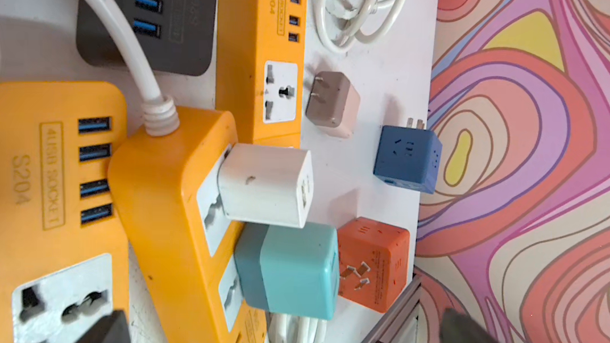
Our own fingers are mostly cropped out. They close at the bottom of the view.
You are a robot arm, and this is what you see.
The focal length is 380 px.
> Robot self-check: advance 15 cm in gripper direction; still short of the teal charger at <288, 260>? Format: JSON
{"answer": false}
